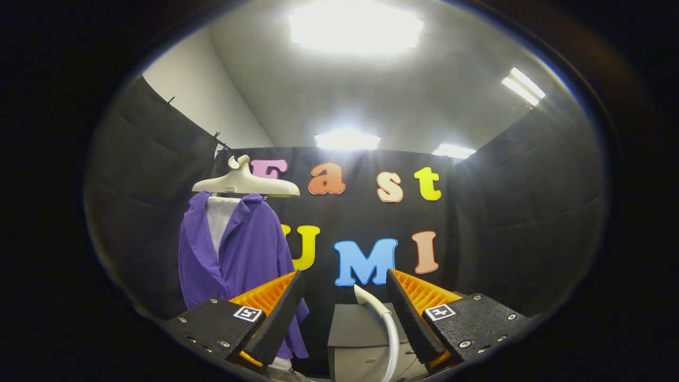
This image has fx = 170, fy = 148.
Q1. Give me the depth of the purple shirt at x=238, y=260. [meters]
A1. 0.33 m.

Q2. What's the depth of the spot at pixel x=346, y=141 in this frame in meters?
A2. 2.38 m.

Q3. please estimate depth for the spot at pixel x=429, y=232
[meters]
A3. 0.92 m.

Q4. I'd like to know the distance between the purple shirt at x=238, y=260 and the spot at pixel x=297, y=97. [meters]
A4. 2.33 m.

